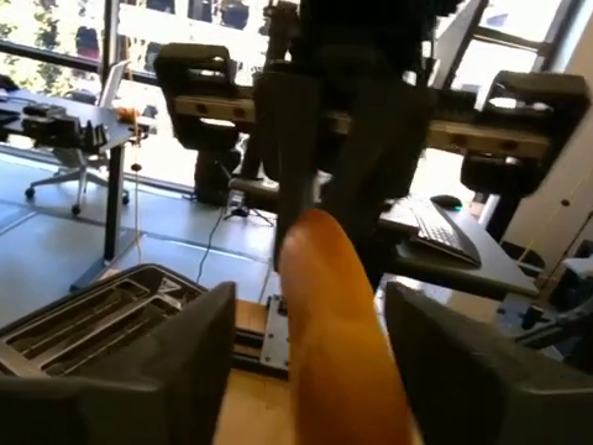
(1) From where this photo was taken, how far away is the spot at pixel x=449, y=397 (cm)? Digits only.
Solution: 7.6
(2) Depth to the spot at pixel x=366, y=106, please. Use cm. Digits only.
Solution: 16.2
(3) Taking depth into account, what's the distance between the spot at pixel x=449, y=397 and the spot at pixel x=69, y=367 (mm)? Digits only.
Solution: 329
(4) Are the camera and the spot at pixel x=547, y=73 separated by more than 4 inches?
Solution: Yes
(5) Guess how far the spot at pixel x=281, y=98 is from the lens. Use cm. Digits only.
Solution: 16.9
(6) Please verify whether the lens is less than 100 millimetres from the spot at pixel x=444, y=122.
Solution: No
